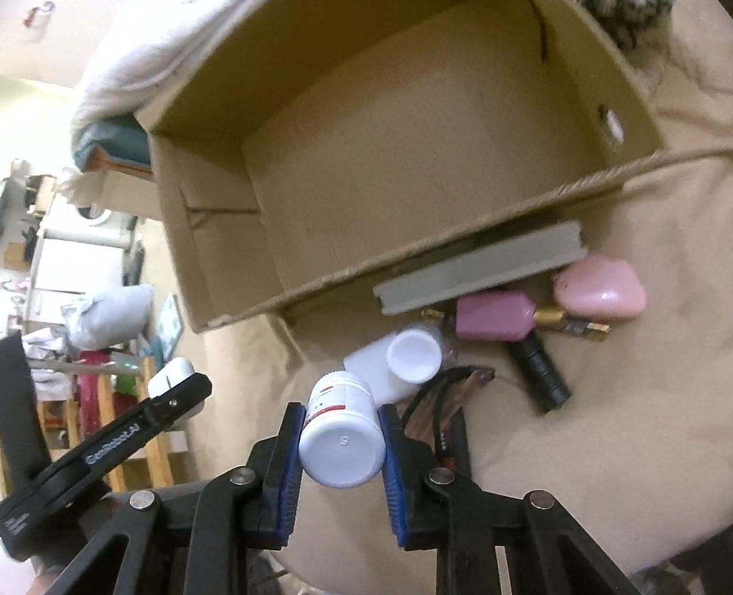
[request] Work out how far the white pill bottle at <343, 431> is from the camera's viewpoint.
A. 0.09 metres B. 0.19 metres
[reply] A
[request] How far would I have to move to get from the black cylinder at <543, 374> to the pink perfume bottle at <494, 315> in a straight line?
A. 0.07 metres B. 0.04 metres
[reply] B
[request] Say the depth of the pink case at <599, 288>.
A. 0.38 metres B. 0.14 metres C. 0.23 metres D. 0.62 metres
[reply] B
[request] how far between the grey flat box at <481, 272> and the white pill bottle at <343, 431>
A. 0.12 metres B. 0.06 metres
[reply] A
[request] Say the depth of the black cylinder at <543, 374>.
A. 1.24 metres B. 0.31 metres C. 0.62 metres D. 0.16 metres
[reply] D
[request] Estimate depth: the pink perfume bottle at <494, 315>.
A. 0.35 metres B. 0.16 metres
[reply] B
[request] Find the real distance, not the image one, between the pink case at <599, 288> and the surface at <280, 220>.
A. 0.47 metres B. 1.61 metres C. 0.87 metres D. 0.26 metres
[reply] D
[request] Please determine whether the surface at <623, 317> is closer to the camera than the surface at <298, 369>.
A. Yes B. No
[reply] A
